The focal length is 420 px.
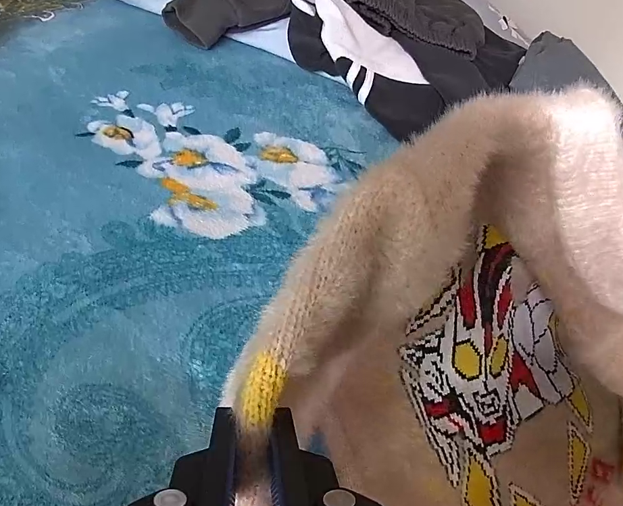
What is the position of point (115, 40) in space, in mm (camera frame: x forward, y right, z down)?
(375, -200, -241)

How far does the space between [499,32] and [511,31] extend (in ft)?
0.414

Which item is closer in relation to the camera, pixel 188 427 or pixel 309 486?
pixel 309 486

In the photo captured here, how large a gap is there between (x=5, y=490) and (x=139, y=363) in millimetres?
100

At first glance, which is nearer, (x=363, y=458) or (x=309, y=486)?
(x=309, y=486)

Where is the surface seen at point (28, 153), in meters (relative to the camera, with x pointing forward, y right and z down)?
(0.255, -0.209, -0.084)

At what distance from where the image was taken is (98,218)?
0.801ft

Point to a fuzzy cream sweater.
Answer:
[494,265]

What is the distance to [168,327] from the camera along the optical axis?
0.217 m

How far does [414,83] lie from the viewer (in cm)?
42.4

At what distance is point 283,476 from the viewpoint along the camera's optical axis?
8.1 cm

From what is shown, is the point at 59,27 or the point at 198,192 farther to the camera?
the point at 59,27

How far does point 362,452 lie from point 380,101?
0.331 m

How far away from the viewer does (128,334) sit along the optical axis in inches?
8.10

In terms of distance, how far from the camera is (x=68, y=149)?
0.887 feet

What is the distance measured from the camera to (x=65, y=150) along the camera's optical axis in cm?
26.9

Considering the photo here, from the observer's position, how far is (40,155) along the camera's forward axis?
25.9cm

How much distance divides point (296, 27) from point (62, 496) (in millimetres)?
459
